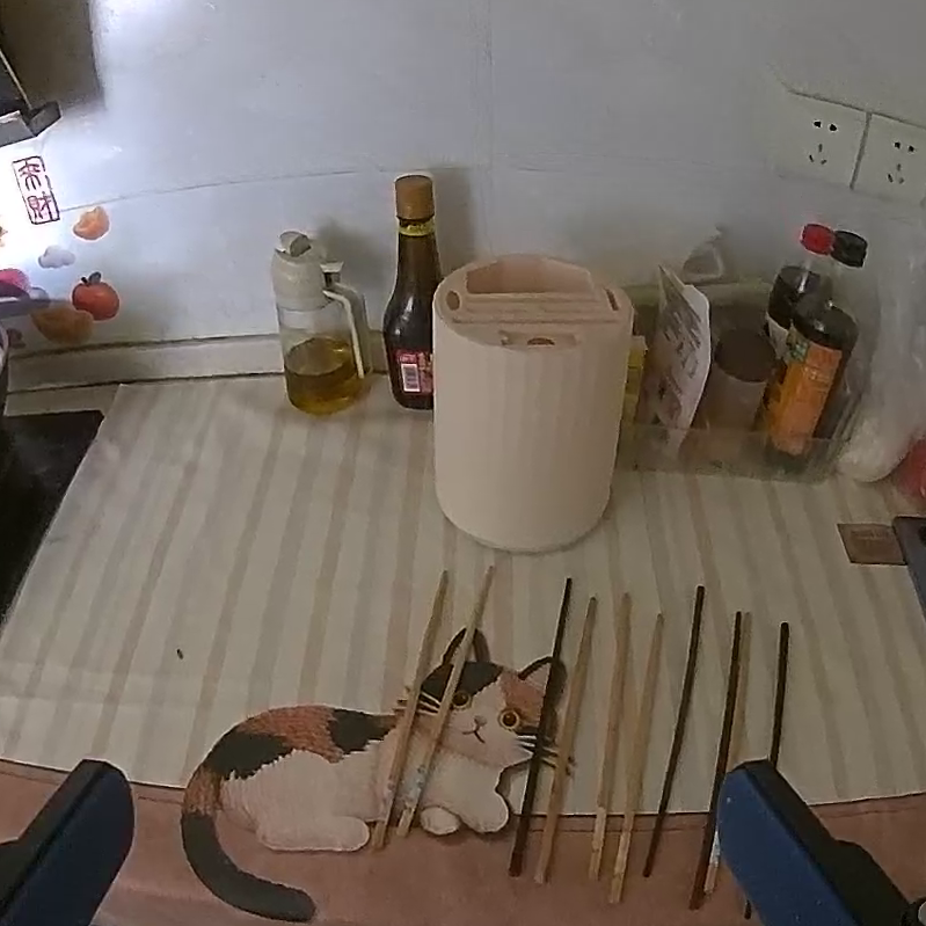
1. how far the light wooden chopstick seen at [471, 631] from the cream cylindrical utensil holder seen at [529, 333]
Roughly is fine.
Approximately 23 centimeters.
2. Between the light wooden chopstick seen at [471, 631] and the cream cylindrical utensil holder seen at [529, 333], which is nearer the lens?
The cream cylindrical utensil holder.
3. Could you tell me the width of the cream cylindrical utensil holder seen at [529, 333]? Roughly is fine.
Approximately 14 centimeters.
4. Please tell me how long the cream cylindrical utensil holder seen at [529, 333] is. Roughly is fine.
Approximately 25 centimeters.
